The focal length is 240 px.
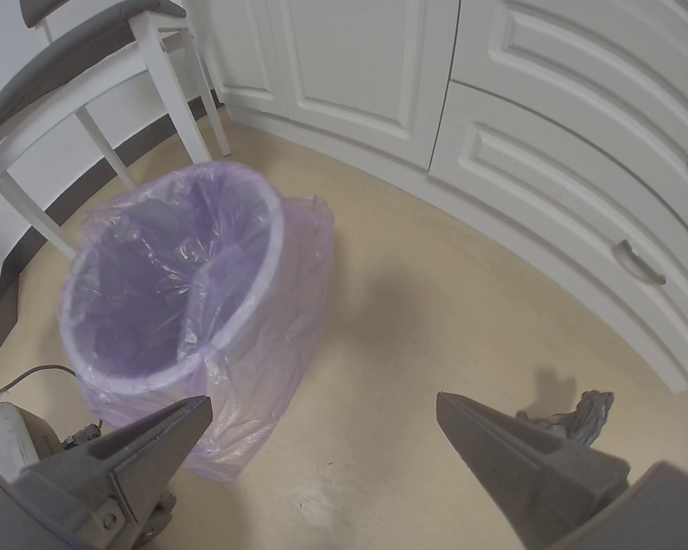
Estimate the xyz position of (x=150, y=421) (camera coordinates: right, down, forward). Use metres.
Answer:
(-0.059, 0.045, 0.054)

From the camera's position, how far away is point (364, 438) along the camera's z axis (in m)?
0.30

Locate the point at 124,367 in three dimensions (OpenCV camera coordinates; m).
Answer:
(-0.169, 0.073, 0.139)

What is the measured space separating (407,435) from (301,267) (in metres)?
0.28

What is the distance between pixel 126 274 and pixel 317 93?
20.31 inches

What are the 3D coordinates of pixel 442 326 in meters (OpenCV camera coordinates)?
(0.158, 0.081, 0.380)

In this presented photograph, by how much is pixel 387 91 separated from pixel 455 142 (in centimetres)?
14.9

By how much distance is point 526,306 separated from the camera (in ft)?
1.28

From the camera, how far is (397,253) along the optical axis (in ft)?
1.49

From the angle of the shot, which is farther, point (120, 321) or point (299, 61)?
point (299, 61)

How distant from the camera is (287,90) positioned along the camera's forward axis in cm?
50.7

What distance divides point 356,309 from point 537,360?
320 millimetres

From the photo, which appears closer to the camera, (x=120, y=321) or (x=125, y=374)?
(x=125, y=374)

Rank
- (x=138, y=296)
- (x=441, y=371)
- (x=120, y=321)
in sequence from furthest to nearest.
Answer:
(x=441, y=371)
(x=138, y=296)
(x=120, y=321)

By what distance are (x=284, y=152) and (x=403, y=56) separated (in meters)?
0.43

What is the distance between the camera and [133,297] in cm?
21.1

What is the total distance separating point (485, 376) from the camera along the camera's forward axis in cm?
33.6

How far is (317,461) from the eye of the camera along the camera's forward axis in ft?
0.92

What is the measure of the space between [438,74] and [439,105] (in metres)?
0.05

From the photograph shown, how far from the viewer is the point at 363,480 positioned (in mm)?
268

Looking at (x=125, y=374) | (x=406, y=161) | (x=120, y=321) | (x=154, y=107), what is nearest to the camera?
(x=125, y=374)

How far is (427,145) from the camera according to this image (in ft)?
1.34

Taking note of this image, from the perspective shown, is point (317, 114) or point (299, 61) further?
point (317, 114)
